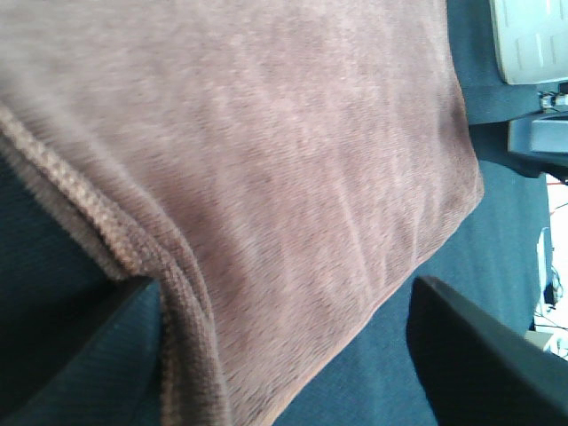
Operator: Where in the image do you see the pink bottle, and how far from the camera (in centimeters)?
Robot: No pink bottle in view, so I can't say.
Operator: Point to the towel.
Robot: (267,161)
